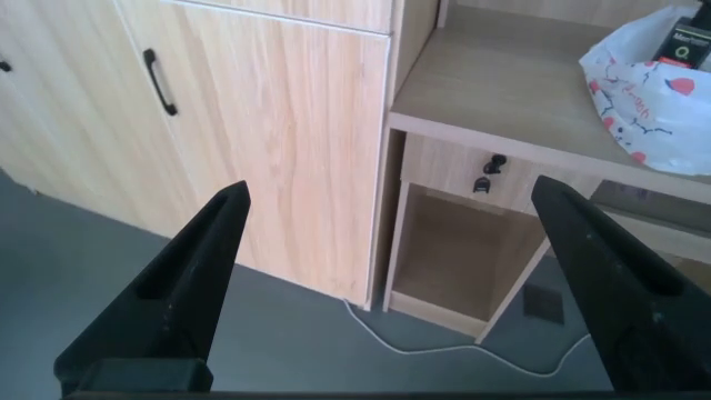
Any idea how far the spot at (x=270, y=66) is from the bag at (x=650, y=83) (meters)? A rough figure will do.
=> It's about 0.52m.
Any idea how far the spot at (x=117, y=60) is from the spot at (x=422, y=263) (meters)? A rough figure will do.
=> It's about 0.86m.
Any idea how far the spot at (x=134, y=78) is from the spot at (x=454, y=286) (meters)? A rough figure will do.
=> It's about 0.90m.
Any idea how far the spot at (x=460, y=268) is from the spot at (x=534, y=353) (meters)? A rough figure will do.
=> It's about 0.31m.
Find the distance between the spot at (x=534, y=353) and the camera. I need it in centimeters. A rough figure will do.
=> That's 103cm.
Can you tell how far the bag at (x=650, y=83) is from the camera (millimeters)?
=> Looks like 462mm.
